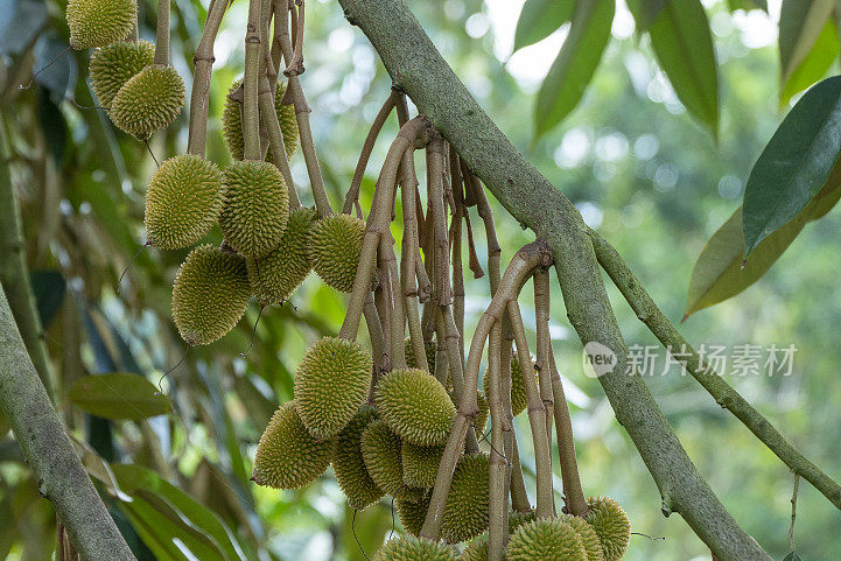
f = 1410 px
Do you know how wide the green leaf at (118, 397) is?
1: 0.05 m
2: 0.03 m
1

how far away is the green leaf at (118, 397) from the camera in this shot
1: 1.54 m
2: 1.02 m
1

